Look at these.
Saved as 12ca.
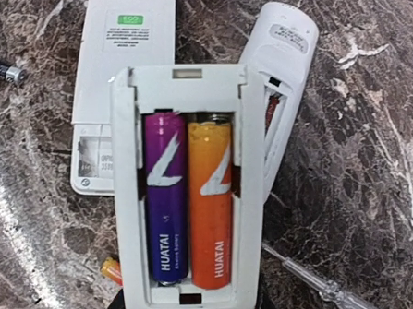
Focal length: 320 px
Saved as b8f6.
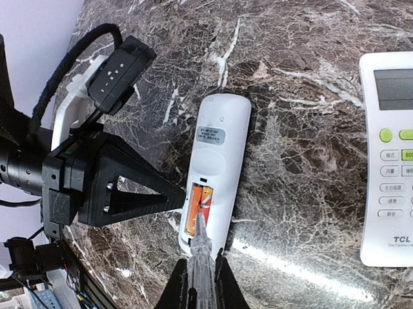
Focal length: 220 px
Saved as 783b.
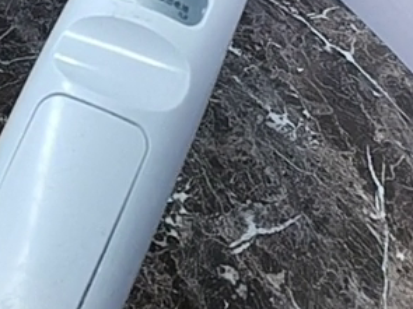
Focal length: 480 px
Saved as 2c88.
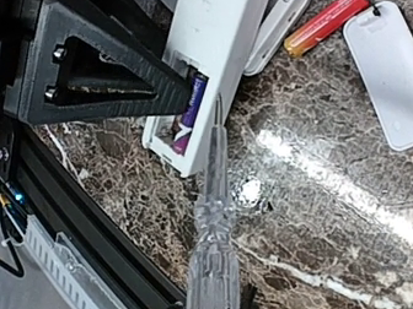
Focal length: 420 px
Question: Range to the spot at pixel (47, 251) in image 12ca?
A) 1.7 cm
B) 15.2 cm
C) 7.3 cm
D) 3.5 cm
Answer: B)

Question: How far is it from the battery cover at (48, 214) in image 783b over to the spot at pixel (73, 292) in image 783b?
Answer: 1.8 cm.

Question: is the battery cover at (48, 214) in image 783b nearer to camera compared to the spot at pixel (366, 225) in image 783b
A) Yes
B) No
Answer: A)

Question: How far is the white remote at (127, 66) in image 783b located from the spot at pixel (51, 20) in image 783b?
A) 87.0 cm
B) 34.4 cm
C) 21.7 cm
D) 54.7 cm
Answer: B)

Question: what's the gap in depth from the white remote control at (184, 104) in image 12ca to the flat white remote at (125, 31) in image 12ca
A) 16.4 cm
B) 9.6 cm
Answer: B)

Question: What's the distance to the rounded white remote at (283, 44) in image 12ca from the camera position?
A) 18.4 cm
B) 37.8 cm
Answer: A)

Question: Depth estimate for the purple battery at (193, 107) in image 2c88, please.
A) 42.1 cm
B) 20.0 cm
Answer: B)

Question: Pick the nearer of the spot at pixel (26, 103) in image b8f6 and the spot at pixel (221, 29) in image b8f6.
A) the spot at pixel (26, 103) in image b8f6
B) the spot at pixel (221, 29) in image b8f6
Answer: B)

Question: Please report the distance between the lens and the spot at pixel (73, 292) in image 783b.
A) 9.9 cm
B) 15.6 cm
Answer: A)

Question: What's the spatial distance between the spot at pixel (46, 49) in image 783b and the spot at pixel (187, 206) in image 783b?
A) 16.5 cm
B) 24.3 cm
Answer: B)

